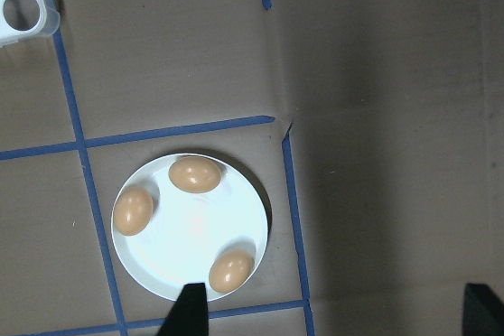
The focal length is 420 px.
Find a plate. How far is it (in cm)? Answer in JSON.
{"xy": [186, 234], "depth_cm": 50.6}
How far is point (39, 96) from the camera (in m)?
0.482
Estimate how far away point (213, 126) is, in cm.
48.7
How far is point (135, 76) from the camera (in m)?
0.477
